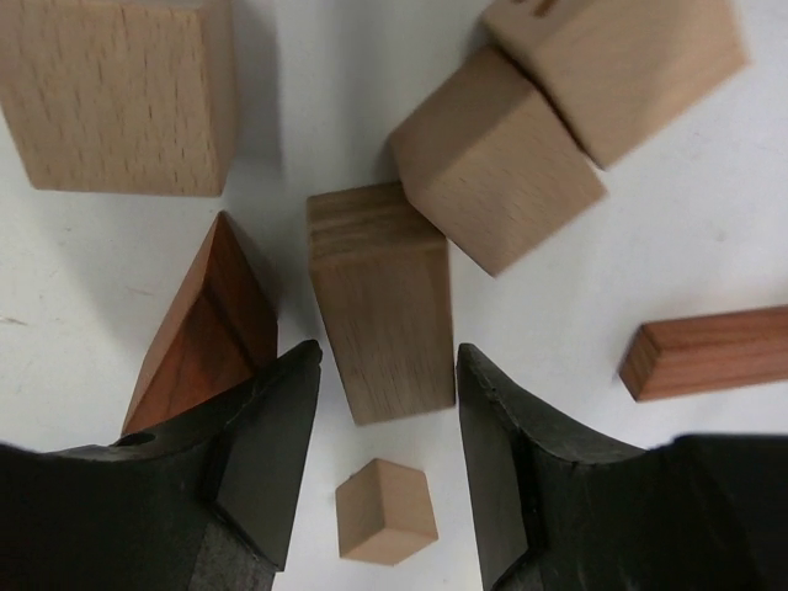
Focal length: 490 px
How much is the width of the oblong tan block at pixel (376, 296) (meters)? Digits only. 0.029
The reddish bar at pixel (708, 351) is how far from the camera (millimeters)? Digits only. 169
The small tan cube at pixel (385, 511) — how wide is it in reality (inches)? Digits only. 1.6
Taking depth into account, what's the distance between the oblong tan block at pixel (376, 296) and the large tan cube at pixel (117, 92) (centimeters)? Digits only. 6.0
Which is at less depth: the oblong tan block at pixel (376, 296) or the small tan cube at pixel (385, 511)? oblong tan block
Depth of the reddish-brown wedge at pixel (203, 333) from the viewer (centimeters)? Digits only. 10.6
